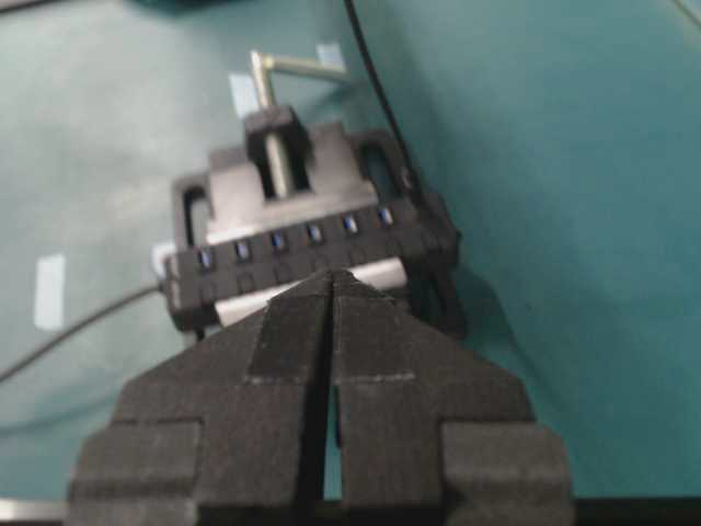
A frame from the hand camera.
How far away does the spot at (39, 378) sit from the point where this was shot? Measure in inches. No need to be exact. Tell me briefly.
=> I'd estimate 17 in.
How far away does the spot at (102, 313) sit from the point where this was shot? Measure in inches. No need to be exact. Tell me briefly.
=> I'd estimate 16 in.
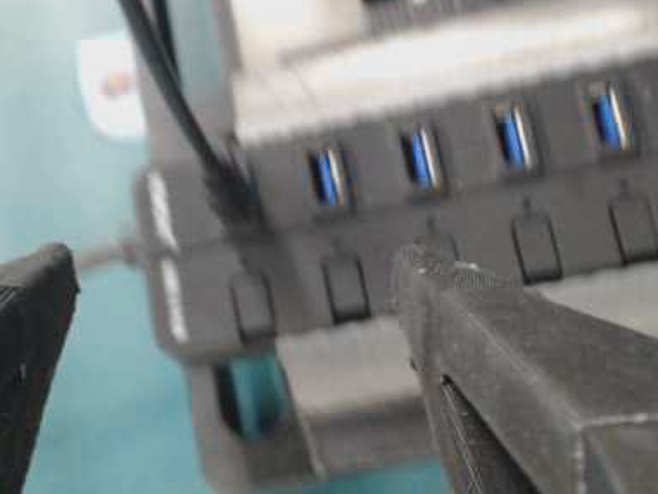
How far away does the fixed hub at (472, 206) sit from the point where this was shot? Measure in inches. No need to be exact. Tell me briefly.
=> I'd estimate 10 in.
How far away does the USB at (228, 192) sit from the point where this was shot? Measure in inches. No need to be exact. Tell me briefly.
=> I'd estimate 9 in.
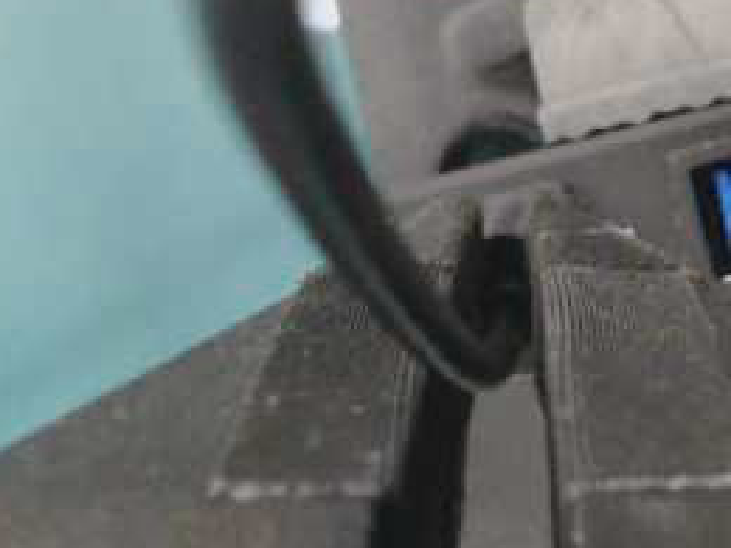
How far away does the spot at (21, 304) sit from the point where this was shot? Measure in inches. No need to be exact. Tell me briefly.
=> I'd estimate 11 in.
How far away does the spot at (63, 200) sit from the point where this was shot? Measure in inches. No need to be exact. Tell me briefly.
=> I'd estimate 11 in.
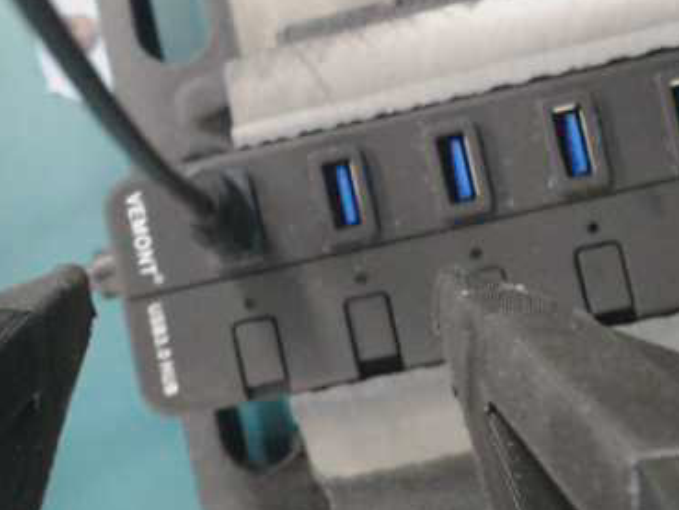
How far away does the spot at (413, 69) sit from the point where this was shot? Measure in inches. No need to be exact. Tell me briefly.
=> I'd estimate 9 in.
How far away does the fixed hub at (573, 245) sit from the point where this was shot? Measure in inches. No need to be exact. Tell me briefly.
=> I'd estimate 8 in.
